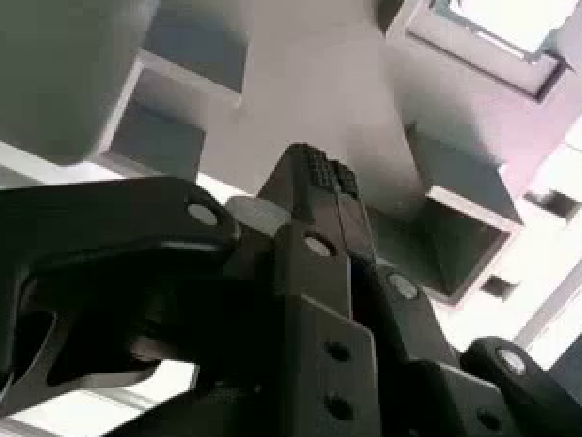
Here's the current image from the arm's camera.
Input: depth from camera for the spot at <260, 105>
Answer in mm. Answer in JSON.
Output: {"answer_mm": 253}
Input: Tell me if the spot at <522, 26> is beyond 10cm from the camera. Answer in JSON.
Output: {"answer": true}
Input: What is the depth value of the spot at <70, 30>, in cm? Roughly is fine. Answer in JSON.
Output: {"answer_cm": 10}
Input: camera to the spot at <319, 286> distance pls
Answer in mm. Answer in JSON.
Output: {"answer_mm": 112}
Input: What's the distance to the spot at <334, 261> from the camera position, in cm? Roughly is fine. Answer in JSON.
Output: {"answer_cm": 12}
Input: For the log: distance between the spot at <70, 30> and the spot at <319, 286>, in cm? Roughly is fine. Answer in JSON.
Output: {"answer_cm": 5}
